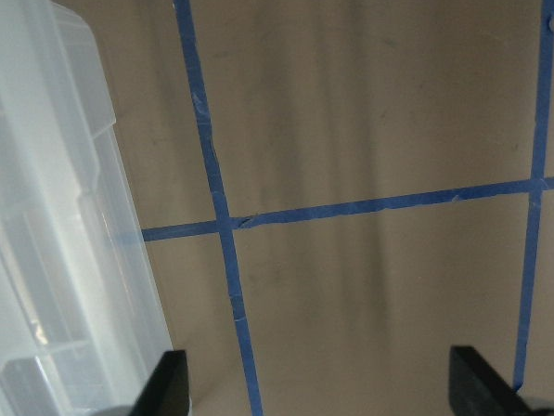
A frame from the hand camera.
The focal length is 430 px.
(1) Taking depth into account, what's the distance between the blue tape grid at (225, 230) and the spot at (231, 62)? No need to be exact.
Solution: about 121 mm
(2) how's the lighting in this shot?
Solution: Dim, with soft shadows
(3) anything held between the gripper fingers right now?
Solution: No, nothing there
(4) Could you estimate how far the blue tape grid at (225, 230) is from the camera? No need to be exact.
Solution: about 327 mm
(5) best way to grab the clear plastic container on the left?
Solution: Pinch one of its thin walls from above with a finger on each side, and grip gently so the plastic doesn't flex.
